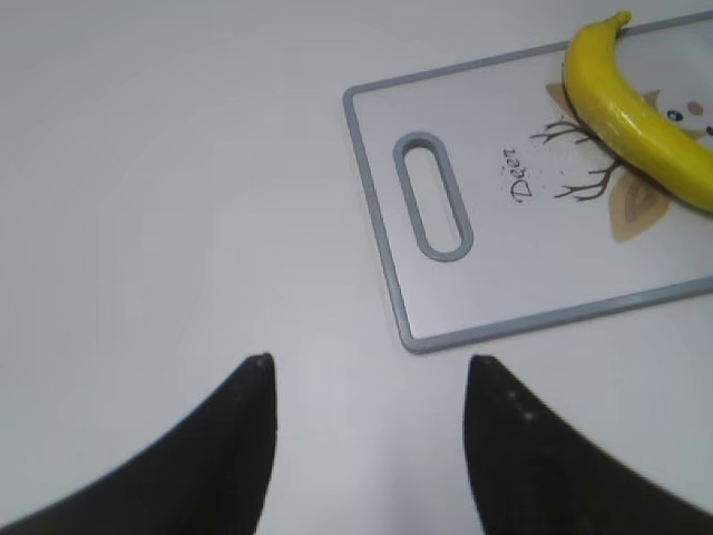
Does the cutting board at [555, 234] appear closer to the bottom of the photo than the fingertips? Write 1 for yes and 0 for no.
0

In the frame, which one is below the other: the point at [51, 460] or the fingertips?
the point at [51, 460]

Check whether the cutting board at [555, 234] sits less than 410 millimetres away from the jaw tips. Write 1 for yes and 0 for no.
1

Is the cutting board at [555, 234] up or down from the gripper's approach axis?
down

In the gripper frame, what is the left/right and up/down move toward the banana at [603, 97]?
164 millimetres to the right, 38 millimetres up

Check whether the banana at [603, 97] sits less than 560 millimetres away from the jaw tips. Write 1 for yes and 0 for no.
1

